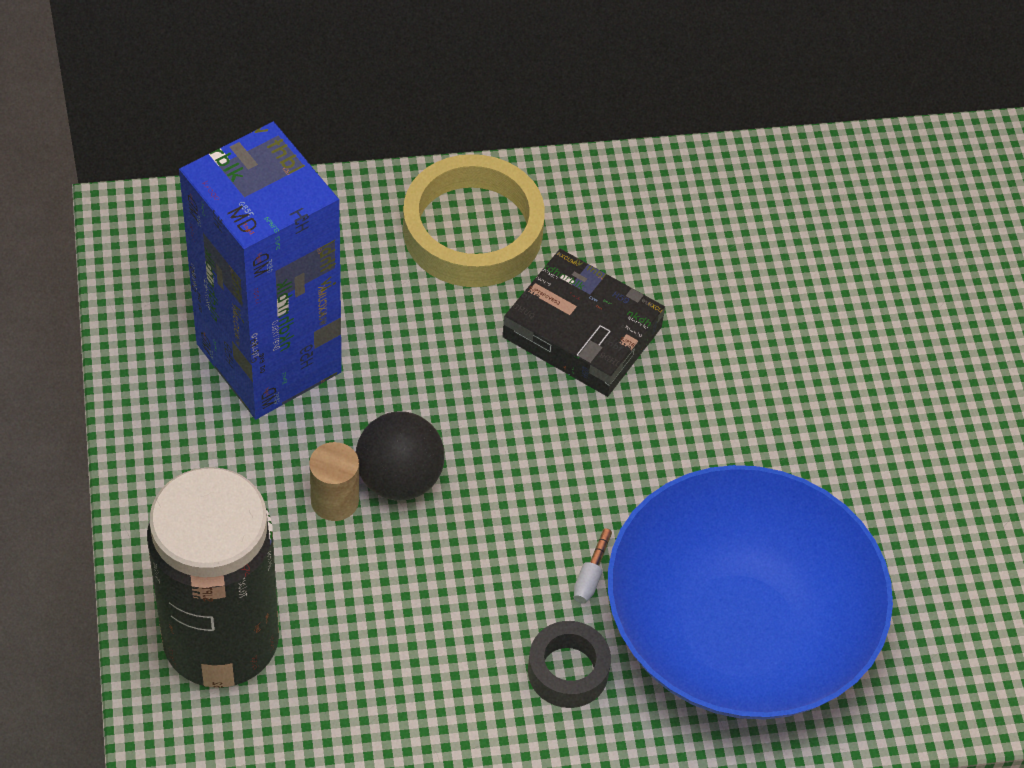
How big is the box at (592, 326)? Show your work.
Actual span ≈ 8.8 cm
Opposite edges: (526, 289), (640, 353)
Span in the image = √((640 − 526)² + (353 − 289)²) = 131 px
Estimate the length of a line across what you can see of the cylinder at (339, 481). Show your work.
Actual span ≈ 3.0 cm
Opposite edges: (310, 481), (358, 481)
Span in the image = 358 − 310 = 48 px
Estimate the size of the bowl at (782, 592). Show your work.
Actual span ≈ 17.3 cm
Opposite edges: (608, 592), (891, 592)
Span in the image = 891 − 608 = 283 px
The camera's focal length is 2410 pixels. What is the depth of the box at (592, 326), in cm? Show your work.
Distance from the camera = focal length × actual span / span in the image = 2410 × 8.8 / 131 = 161.9 cm
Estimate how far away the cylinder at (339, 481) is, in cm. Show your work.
Distance from the camera = focal length × actual span / span in the image = 2410 × 3.0 / 48 = 150.6 cm
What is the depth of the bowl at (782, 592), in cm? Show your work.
Distance from the camera = focal length × actual span / span in the image = 2410 × 17.3 / 283 = 147.3 cm
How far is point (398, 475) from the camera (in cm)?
150.6
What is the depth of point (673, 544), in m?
1.517
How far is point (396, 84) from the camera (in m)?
1.934
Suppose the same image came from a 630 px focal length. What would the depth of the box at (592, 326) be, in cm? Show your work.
Distance from the camera = focal length × actual span / span in the image = 630 × 8.8 / 131 = 42.3 cm
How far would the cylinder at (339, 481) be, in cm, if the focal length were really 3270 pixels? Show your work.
Distance from the camera = focal length × actual span / span in the image = 3270 × 3.0 / 48 = 204.4 cm
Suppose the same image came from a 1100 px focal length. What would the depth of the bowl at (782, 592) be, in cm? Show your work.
Distance from the camera = focal length × actual span / span in the image = 1100 × 17.3 / 283 = 67.2 cm
